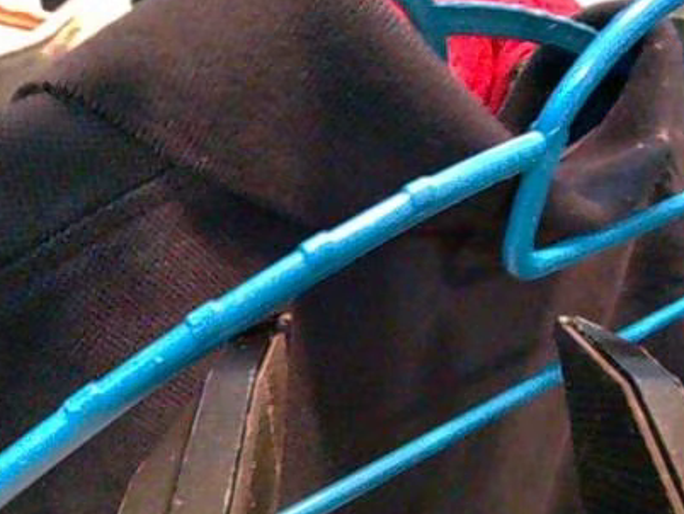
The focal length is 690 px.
**Is the spot at column 336, row 167 out past 180 mm from the camera? Reply YES or NO.**
NO.

**Which object lies further away from the lens, the spot at column 342, row 407 or the spot at column 72, row 121?**
The spot at column 342, row 407.

**Along the viewing direction, how far away is the spot at column 97, row 222 (millimetres)?**
106 mm.

